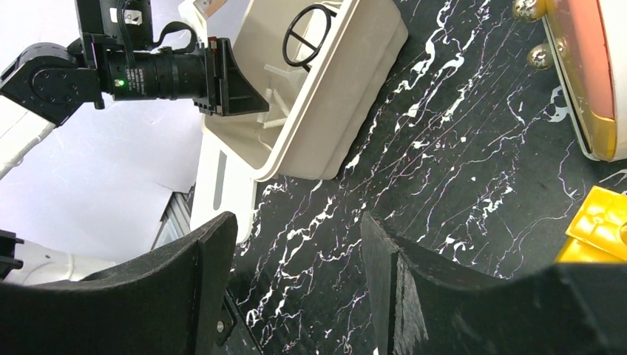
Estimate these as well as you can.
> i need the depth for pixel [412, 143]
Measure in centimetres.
Pixel [412, 143] sits about 41.4 cm away.
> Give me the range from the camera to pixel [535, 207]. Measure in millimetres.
312 mm or so.
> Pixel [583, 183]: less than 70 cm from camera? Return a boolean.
true
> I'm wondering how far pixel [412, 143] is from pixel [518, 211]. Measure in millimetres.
Looks like 146 mm.
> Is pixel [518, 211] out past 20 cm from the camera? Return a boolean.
true
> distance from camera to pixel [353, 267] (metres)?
Close to 0.439 m.
